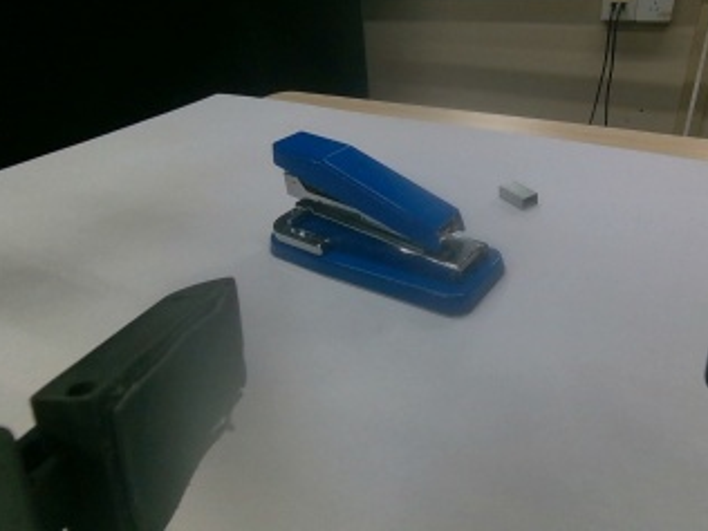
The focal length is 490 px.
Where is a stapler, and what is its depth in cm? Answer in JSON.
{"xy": [368, 231], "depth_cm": 25.1}
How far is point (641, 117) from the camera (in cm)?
138.2
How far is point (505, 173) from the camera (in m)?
0.349
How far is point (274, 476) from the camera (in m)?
0.167
